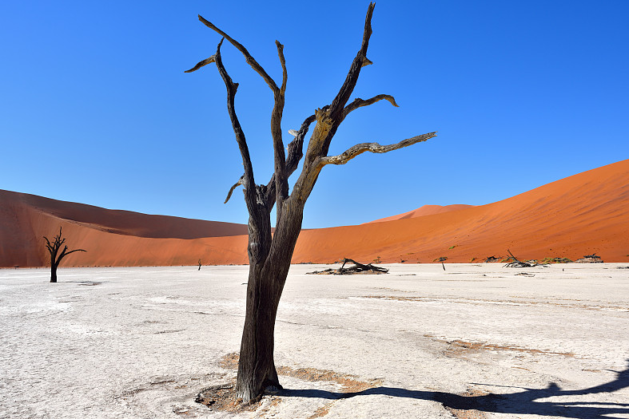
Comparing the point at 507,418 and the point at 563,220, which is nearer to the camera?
the point at 507,418

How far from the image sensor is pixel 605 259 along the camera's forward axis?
102ft

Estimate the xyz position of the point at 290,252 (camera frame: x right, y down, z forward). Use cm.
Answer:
(-25, 46, 428)

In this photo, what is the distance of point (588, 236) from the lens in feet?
121

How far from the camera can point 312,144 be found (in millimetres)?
4006

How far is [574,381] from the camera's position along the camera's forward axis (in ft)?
14.7

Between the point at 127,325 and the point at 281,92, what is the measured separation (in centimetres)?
659

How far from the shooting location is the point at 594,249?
3372 centimetres

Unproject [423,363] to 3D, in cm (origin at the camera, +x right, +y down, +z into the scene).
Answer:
(145, 205, 535)

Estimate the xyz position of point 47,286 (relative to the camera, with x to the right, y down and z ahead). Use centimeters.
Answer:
(-1304, 374, 1965)

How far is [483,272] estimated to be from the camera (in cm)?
2627

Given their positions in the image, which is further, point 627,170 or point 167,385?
point 627,170

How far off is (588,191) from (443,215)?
87.7ft

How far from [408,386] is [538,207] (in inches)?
2214

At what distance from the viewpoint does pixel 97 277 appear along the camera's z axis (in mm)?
29361

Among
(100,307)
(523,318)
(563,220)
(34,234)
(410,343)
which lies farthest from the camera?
(34,234)

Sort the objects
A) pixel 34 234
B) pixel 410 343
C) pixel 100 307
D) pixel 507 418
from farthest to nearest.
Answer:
pixel 34 234 > pixel 100 307 > pixel 410 343 > pixel 507 418

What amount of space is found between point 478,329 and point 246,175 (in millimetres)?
5587

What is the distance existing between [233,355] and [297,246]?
241 ft

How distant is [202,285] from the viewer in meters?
19.5

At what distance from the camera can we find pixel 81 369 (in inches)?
207

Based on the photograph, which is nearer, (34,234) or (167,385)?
(167,385)

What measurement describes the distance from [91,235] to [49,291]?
61048mm
